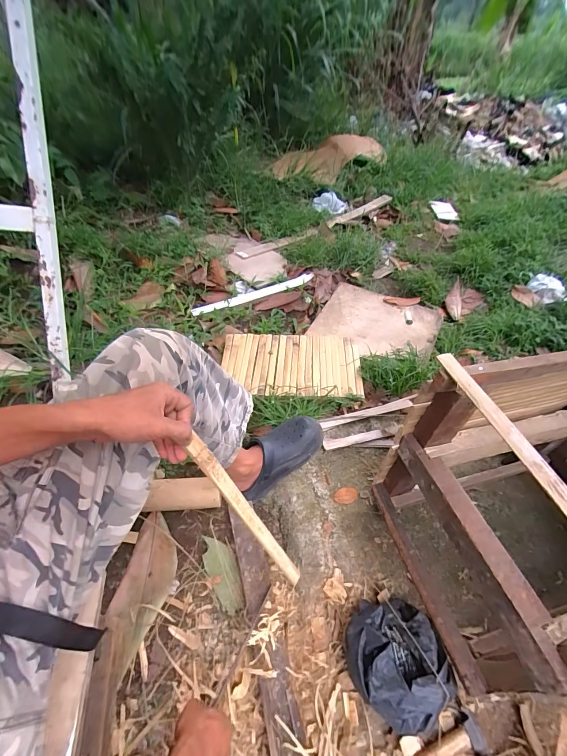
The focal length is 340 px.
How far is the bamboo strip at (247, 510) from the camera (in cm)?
50.0
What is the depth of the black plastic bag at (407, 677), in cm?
58.0
